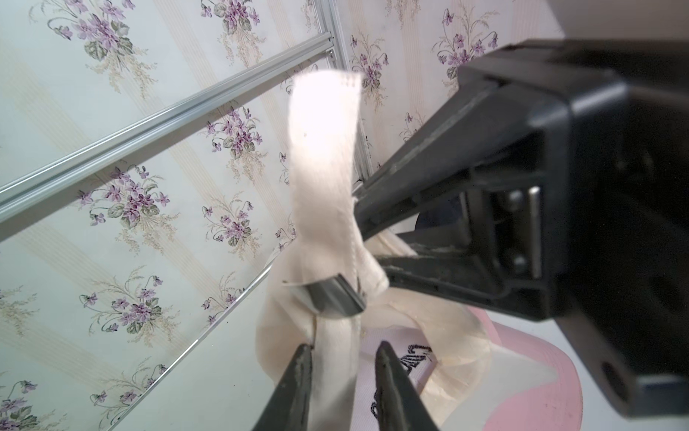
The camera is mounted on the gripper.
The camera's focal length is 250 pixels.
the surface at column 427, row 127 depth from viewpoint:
0.083 m
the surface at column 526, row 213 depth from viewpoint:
0.062 m
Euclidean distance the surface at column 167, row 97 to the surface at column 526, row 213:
0.568 m
